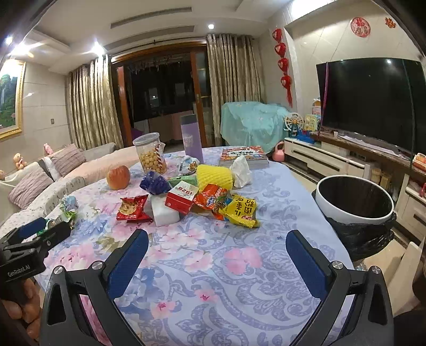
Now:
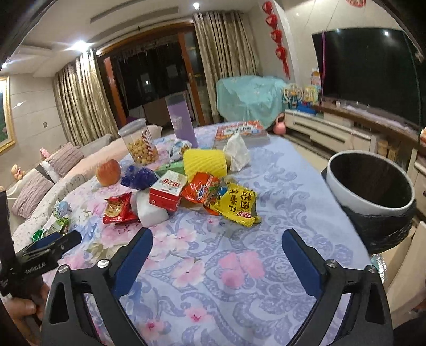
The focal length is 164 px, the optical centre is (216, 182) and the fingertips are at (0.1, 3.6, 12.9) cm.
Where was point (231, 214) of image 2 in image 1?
[236, 217]
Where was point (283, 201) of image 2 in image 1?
[278, 213]
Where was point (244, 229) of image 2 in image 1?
[245, 231]
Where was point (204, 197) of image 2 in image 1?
[213, 204]
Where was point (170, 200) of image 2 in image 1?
[184, 204]
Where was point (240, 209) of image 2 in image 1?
[244, 214]
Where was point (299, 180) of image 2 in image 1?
[291, 197]
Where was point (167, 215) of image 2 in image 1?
[178, 217]
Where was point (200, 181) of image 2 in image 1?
[210, 191]
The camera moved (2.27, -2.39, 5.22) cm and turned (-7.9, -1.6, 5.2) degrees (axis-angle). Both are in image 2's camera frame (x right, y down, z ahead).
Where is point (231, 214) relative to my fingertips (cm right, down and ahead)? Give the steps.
Match in image 1: (236, 217)
Lens distortion: small
Without the rotation = (236, 217) rotated by (7.9, 1.6, -5.2) degrees = (242, 192)
Parallax in y = 192 − 214 = -22 px
Pixels from centre = 192 − 182 = 10 px
Depth = (focal length × move down − pixels from centre × move ahead) / parallax = (164 × (-2.39) − 10 × 5.22) / (-22) = (-391.96 − 52.2) / (-22) = -444.16 / (-22) = 20.2 cm
Right of the camera = (x − centre x) × depth / focal length = (231 − 216) × 20.2 / 164 = 1.8 cm
Down from the camera = (y − centre y) × depth / focal length = (214 − 182) × 20.2 / 164 = 3.9 cm
Offset = (right, down, depth) − fingertips = (1.8, 3.9, 20.2) − (0.1, 3.6, 12.9) = (1.7, 0.3, 7.3) cm
Is that point where the fingertips would close? no
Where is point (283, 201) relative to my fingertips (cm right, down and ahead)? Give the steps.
Match in image 1: (278, 213)
Lens distortion: small
Without the rotation = (278, 213) rotated by (7.9, 1.6, -5.2) degrees = (284, 184)
Parallax in y = 184 − 201 = -17 px
Pixels from centre = 184 − 182 = 2 px
Depth = (focal length × move down − pixels from centre × move ahead) / parallax = (164 × (-2.39) − 2 × 5.22) / (-17) = (-391.96 − 10.44) / (-17) = -402.4 / (-17) = 23.7 cm
Right of the camera ≈ 10.3 cm
Down from the camera ≈ 2.9 cm
Offset = (right, down, depth) − fingertips = (10.3, 2.9, 23.7) − (0.1, 3.6, 12.9) = (10.2, -0.7, 10.8) cm
Is that point where the fingertips would close? no
